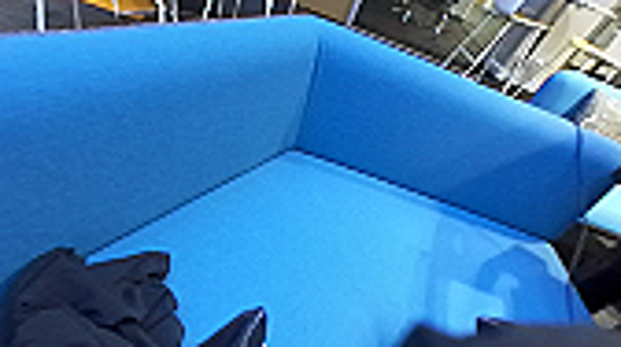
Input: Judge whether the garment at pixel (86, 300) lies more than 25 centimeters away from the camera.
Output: Yep.
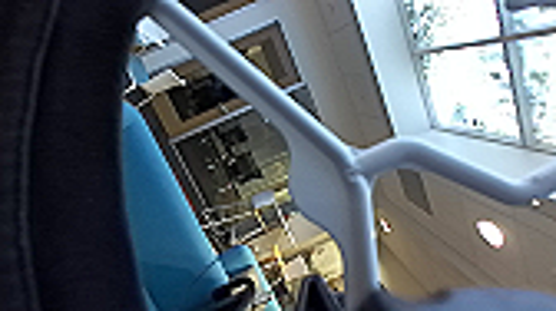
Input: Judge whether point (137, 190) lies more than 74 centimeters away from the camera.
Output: Yep.
